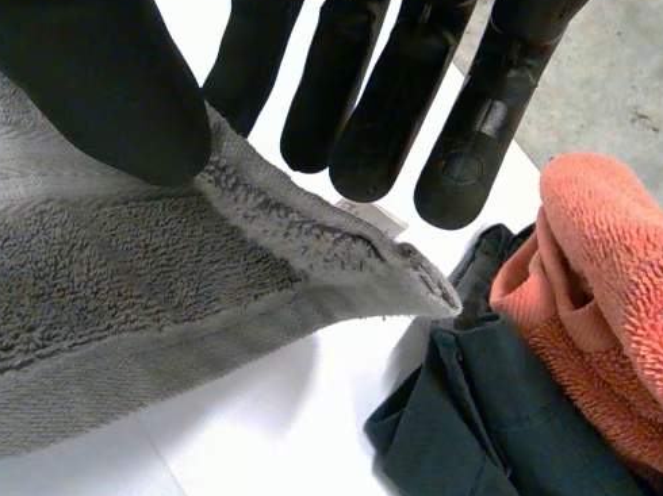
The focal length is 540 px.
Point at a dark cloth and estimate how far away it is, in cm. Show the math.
Pixel: (490, 454)
Edges: (391, 482), (563, 395)
Apparent size = sqrt((563 - 391)^2 + (482 - 395)^2) = 193 px
True size ≈ 6.9 cm
Distance from the camera = focal length * true size / apparent size = 540 * 6.9 / 193 = 19.3 cm
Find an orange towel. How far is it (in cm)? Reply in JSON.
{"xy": [613, 295], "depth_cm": 15.5}
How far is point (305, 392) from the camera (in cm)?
20.4
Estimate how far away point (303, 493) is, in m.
0.179
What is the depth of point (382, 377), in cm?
23.4
